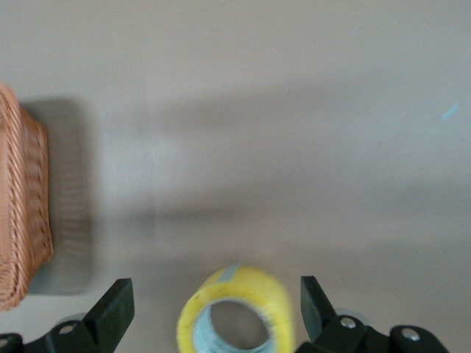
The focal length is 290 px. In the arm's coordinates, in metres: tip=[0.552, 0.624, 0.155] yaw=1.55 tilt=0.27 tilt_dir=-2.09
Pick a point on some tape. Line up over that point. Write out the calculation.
Tape: at (247, 286)
Going straight down, the gripper lands at: (256, 235)
Offset right in the image ~ -0.001 m
Offset up in the image ~ -0.038 m
Image right, in the arm's axes = (cos(yaw), sin(yaw)) = (cos(1.55), sin(1.55)) = (0.021, 1.000)
Image up, in the arm's axes = (-sin(yaw), cos(yaw)) = (-1.000, 0.021)
Move = offset right * image right + offset up * image up = -0.001 * (0.021, 1.000) + (-0.038) * (-1.000, 0.021) = (0.038, -0.002) m
Goal = tip + move = (0.552, 0.624) + (0.038, -0.002) = (0.590, 0.622) m
Length of the move = sqrt(0.038**2 + (-0.002)**2) = 0.038 m
Lined up before moving (within 0.02 m)? 0.038 >= 0.02, so no
